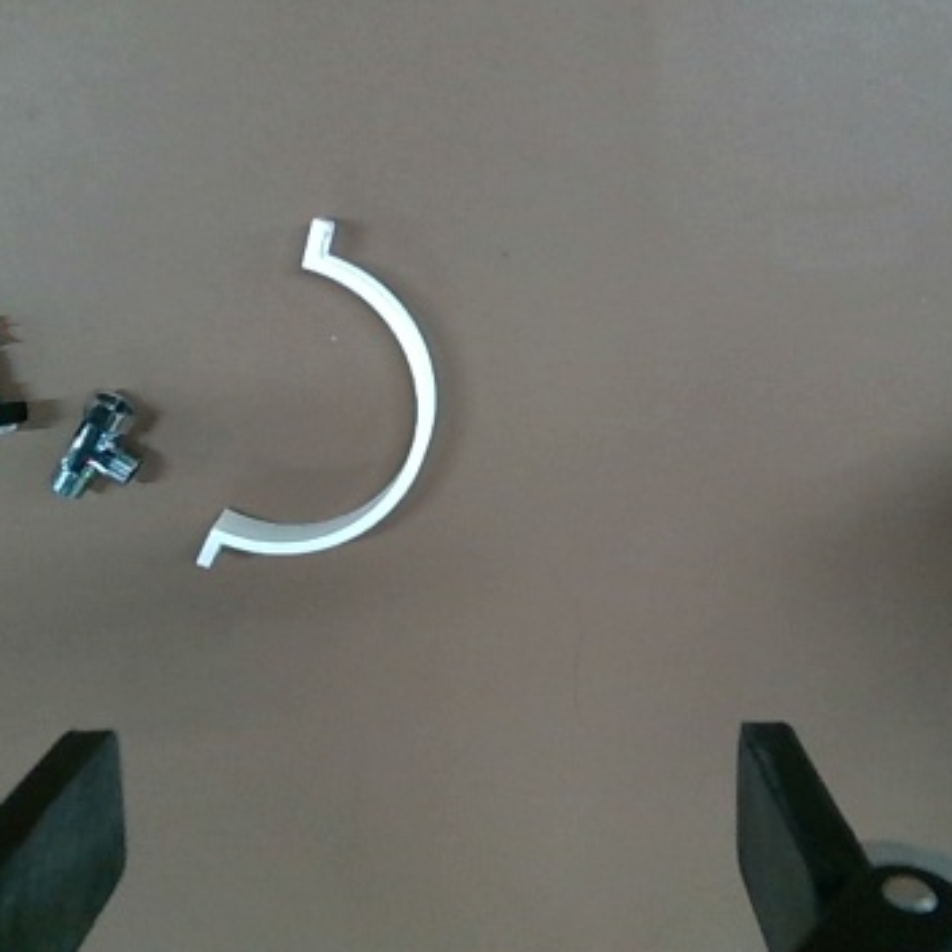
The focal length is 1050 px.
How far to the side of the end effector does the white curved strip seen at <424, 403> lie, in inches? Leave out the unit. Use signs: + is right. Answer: -1.2
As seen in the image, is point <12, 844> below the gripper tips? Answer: yes
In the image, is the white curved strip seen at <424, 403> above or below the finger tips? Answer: above
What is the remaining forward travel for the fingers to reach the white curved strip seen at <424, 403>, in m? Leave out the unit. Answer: 0.377
